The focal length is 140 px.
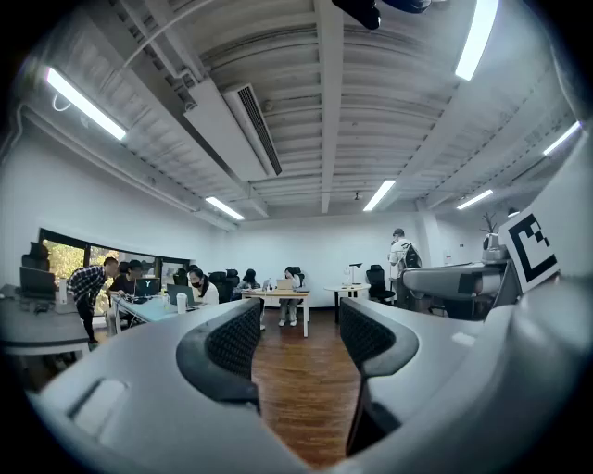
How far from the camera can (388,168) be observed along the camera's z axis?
7.599 ft

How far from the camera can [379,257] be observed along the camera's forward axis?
133.26 inches

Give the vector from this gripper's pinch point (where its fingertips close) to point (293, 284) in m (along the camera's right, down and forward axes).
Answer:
(-0.116, 0.972, 2.558)

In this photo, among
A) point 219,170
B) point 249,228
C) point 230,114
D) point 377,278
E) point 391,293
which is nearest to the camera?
point 230,114

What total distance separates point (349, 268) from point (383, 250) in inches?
45.70

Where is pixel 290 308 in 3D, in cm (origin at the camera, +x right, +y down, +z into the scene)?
(-16.0, 147.7, 252.2)

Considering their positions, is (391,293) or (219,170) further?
(391,293)

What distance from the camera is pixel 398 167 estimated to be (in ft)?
7.323

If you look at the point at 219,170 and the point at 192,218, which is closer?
the point at 219,170

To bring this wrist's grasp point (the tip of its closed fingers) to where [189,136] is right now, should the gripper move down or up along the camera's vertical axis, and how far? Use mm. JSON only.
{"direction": "up", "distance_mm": 1181}

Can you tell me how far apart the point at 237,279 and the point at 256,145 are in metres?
2.509

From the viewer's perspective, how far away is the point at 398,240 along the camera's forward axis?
2191mm

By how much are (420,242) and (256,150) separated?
463.7 cm

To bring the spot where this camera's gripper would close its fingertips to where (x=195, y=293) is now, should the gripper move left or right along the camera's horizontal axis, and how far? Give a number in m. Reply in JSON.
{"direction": "left", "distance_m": 1.282}

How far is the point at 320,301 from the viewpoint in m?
3.365

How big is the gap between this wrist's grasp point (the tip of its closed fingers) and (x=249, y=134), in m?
1.839

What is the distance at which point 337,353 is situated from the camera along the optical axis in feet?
4.664

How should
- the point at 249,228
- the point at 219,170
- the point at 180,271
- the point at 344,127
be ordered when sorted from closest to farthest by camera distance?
1. the point at 344,127
2. the point at 219,170
3. the point at 180,271
4. the point at 249,228

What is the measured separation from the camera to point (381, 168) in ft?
7.647

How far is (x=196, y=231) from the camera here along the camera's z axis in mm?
3402

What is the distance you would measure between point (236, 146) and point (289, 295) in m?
2.200

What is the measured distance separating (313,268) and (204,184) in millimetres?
3212

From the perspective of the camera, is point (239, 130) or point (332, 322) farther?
point (332, 322)

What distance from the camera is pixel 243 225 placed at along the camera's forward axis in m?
3.983

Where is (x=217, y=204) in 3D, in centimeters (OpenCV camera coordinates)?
(-148.3, -52.6, 231.9)

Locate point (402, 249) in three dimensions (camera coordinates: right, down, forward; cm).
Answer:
(171.6, 27.5, 200.2)

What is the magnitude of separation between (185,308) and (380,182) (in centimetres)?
383.7
